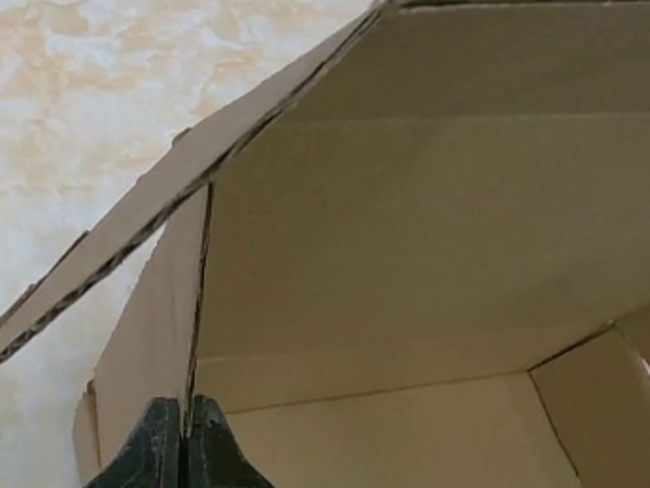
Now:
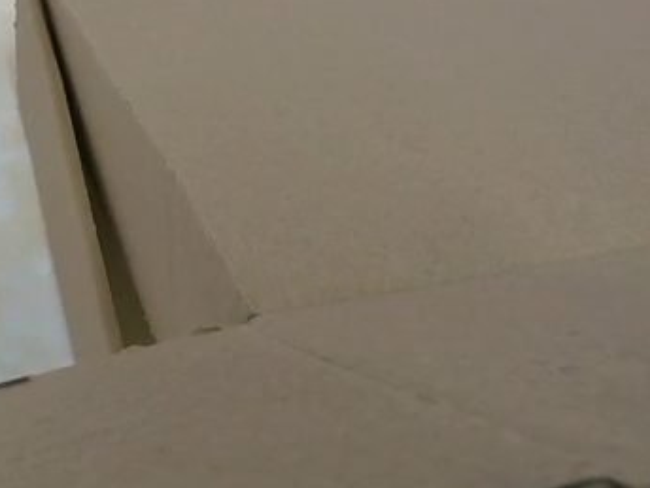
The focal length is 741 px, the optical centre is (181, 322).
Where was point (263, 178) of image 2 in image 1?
out of view
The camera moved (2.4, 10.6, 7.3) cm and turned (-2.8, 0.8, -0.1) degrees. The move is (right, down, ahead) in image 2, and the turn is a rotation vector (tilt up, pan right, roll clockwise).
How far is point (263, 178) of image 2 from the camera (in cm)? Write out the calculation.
Match in image 1: out of view, so can't triangulate
Depth by eye ≈ 15.0 cm
